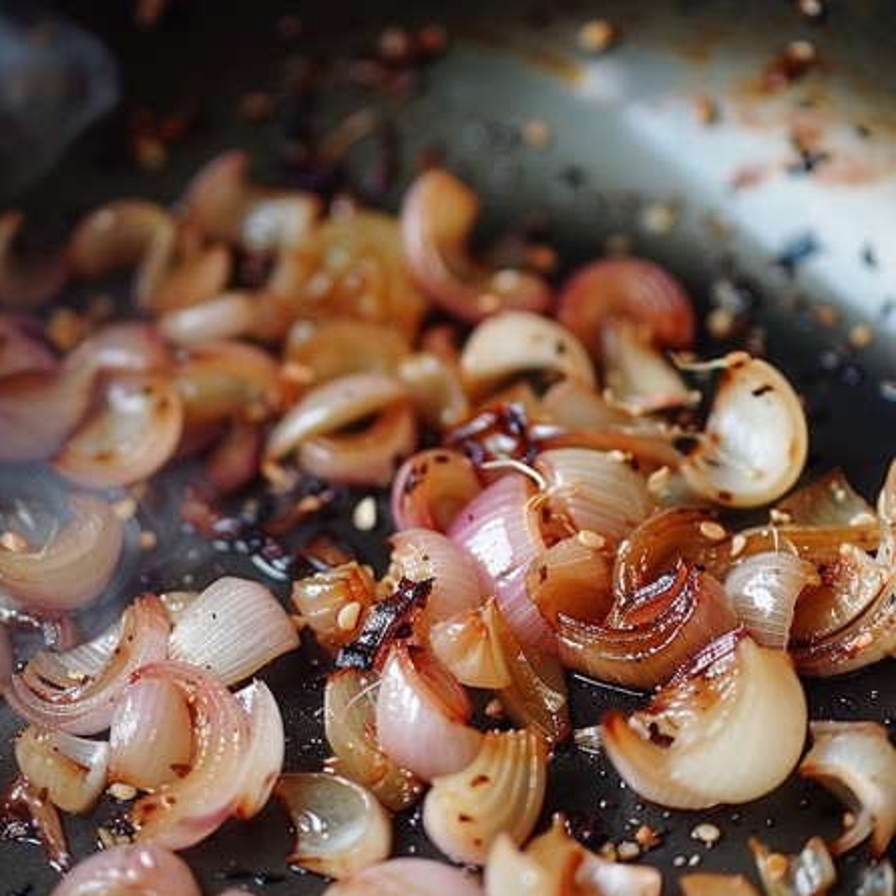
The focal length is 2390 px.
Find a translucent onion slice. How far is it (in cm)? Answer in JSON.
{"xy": [714, 728], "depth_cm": 39.1}
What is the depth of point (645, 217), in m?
0.505
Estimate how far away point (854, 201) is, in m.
0.486
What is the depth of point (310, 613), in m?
0.423
